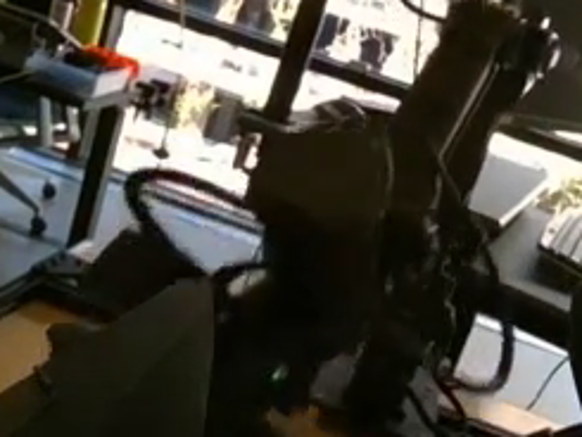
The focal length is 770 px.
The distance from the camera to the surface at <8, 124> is 121.8 inches.
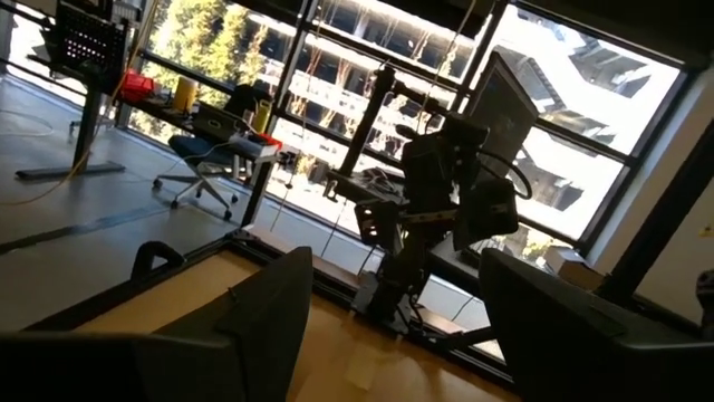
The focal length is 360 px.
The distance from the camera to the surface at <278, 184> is 143.6 inches.
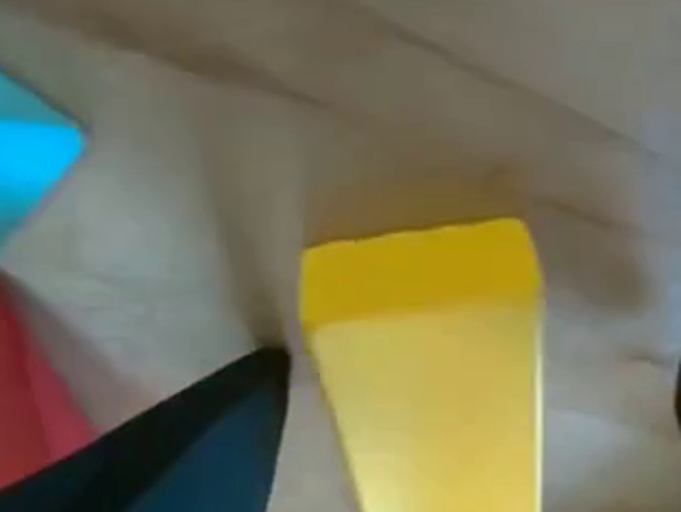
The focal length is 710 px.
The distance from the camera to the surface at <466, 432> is 3.5 inches.
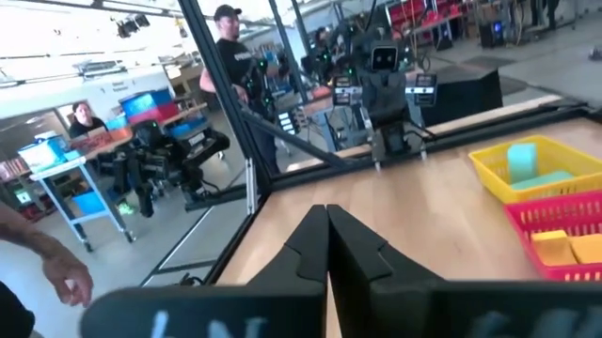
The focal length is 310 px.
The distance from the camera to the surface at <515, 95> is 123.5 inches.
